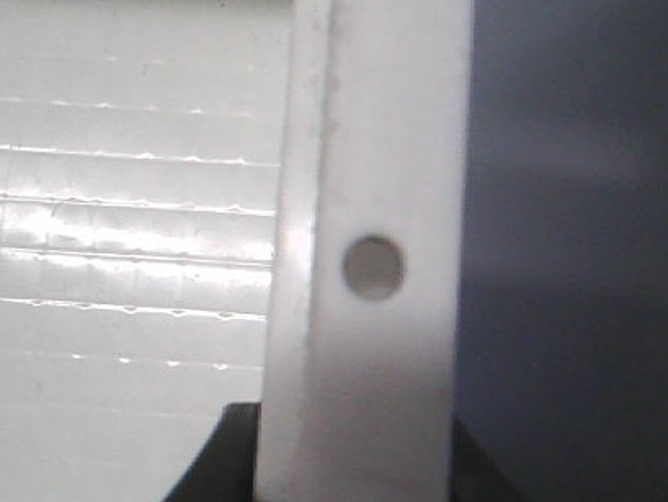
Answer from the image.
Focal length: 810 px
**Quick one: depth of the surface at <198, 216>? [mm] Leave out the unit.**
296

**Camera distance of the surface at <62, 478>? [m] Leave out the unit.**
0.295

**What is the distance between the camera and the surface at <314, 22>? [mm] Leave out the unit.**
97

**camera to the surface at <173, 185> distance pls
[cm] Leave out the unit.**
29.7

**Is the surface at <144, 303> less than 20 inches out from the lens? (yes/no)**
yes

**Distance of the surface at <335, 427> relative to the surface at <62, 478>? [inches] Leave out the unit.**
9.8

